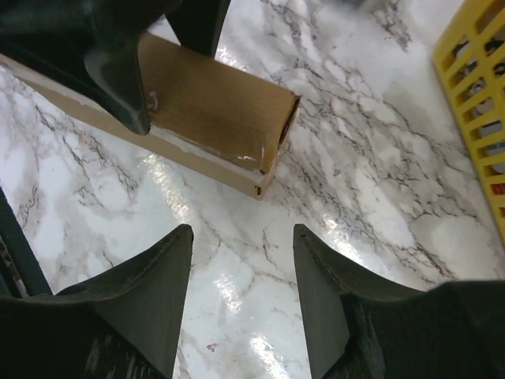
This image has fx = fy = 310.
**Question:** Along the horizontal axis, is the end effector left of the box @ <222, 121>?
**Answer:** No.

**Question:** Which way across the photo must the basket @ <469, 54> be dragged so that it reaches the box @ <222, 121>? Answer right or left.
**Answer:** Left.

**Question:** To reach the box @ <222, 121> in this image, which way should the basket @ <469, 54> go vertically?
**Answer:** Down.

